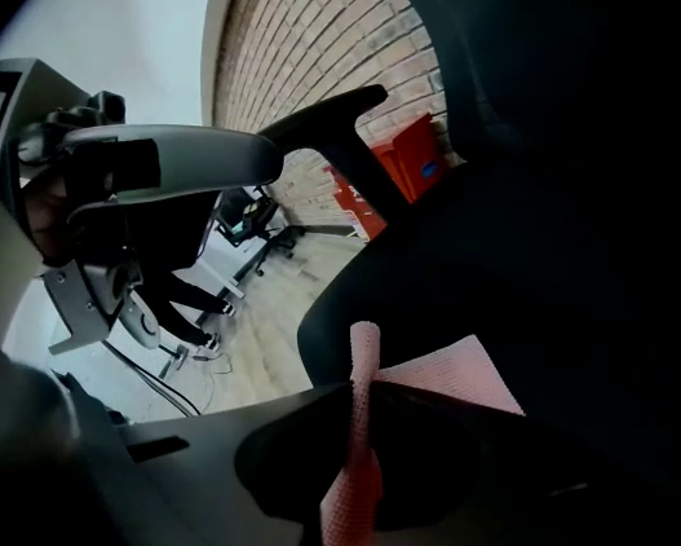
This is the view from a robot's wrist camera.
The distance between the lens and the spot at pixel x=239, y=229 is 1819mm.
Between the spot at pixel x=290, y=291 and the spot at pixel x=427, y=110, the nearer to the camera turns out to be the spot at pixel x=427, y=110.
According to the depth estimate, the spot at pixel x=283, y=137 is 177mm from the camera.
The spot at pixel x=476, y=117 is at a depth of 237mm.
